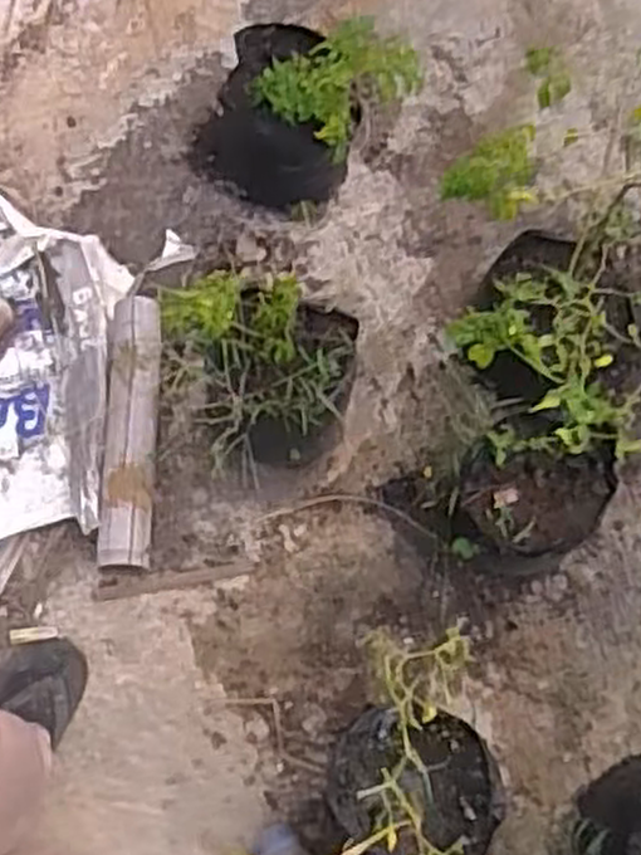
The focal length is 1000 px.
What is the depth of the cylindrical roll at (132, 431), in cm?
138.8
